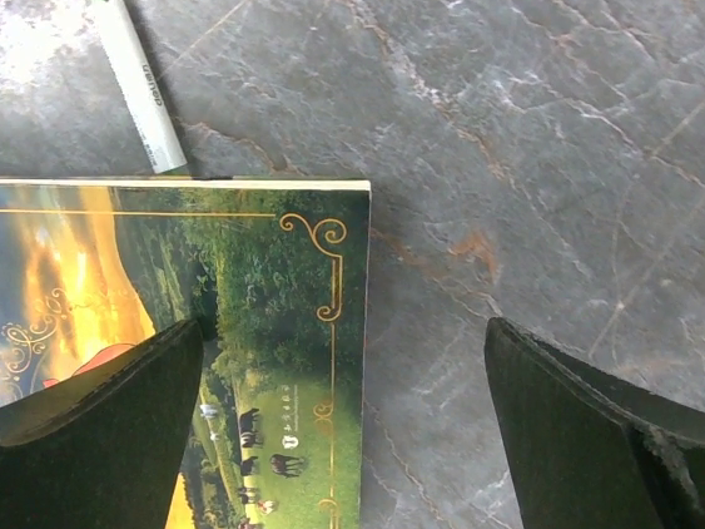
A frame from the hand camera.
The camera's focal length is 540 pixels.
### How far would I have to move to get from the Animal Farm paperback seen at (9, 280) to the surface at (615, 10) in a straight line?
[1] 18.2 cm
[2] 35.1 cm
1

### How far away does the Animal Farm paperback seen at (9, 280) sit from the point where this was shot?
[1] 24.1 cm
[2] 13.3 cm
2

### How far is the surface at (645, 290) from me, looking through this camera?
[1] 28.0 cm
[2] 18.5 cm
2

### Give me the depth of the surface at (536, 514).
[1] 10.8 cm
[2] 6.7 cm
1

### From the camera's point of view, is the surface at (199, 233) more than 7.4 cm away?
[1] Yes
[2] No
1

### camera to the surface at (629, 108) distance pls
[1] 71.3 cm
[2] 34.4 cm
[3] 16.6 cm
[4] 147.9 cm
3

